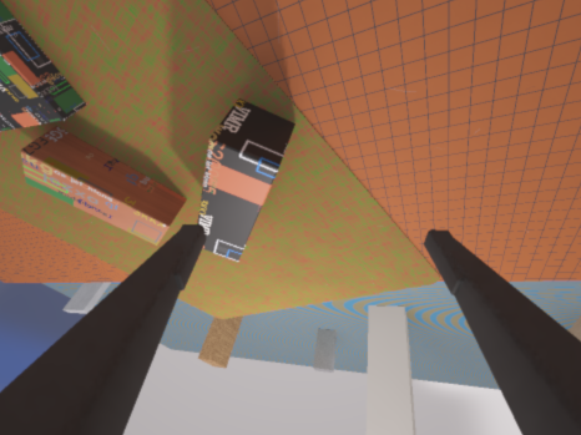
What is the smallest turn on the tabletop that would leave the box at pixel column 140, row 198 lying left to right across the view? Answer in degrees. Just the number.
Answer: 35
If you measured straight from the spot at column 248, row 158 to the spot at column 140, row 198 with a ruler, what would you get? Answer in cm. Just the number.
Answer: 13.9
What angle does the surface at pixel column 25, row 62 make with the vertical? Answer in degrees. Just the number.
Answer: 0
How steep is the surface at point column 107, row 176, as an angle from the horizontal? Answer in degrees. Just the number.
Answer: 90
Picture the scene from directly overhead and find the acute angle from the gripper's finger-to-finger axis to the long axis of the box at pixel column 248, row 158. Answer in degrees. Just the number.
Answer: 70
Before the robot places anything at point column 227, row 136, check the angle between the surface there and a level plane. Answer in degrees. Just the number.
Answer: 90
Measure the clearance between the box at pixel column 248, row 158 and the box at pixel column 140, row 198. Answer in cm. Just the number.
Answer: 2.7
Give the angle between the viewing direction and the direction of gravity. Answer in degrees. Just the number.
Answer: 52
